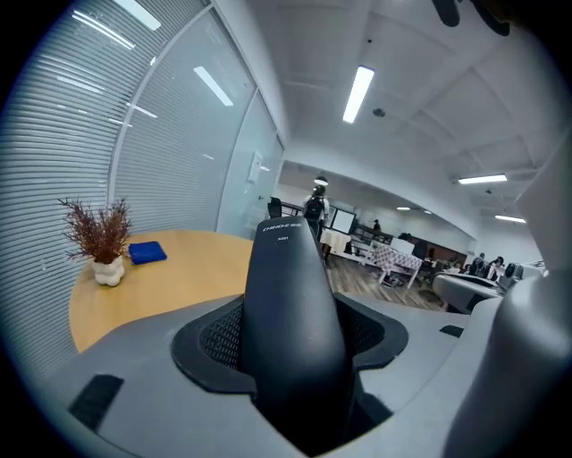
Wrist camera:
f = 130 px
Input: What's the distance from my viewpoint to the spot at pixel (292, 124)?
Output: I'd say 2.84 m.
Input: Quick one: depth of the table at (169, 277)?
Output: Maybe 0.37 m.
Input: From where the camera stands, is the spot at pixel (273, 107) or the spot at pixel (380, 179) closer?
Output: The spot at pixel (273, 107) is in front.
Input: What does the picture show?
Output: A fisheye view of an office, with a black and grey device in front, a wooden table holding a vase of dried reddish plants and a blue item, and people and desks in the background.
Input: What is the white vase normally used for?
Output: Holding flowers or plants.
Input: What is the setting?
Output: It is an indoor office with glass partitions and ceiling lights.
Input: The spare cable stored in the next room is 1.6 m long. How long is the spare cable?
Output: 1.6 m
